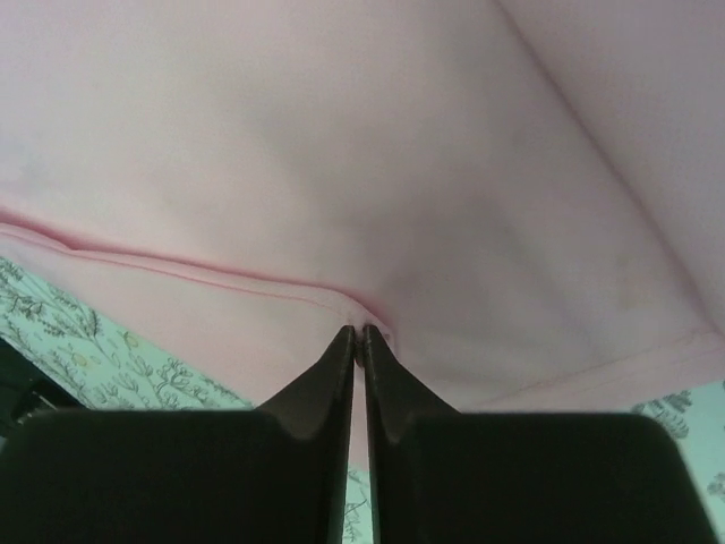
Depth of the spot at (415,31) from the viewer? 10.5 centimeters
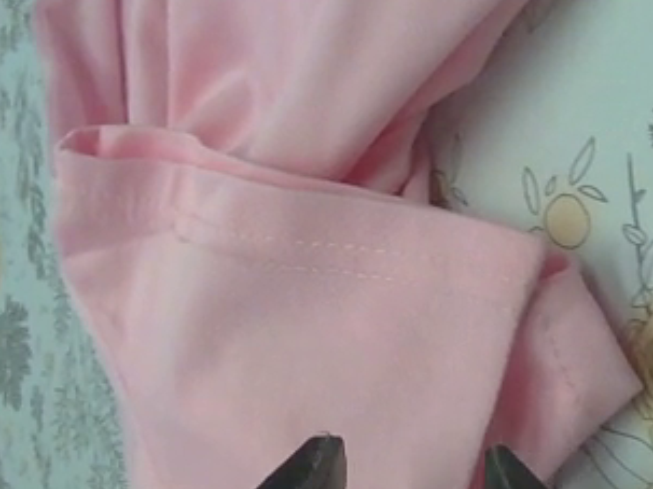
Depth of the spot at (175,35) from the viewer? 27.4 centimeters
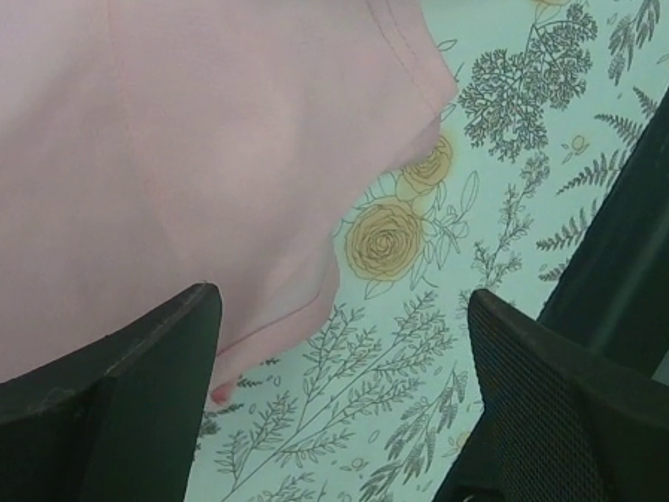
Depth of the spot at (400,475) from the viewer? 32.2 centimeters
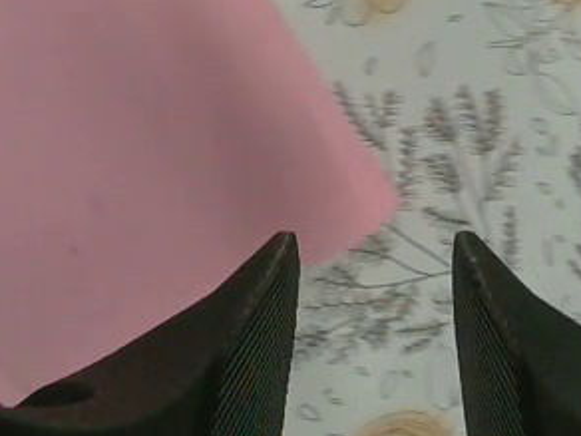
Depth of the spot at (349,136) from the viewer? 22.9 centimeters
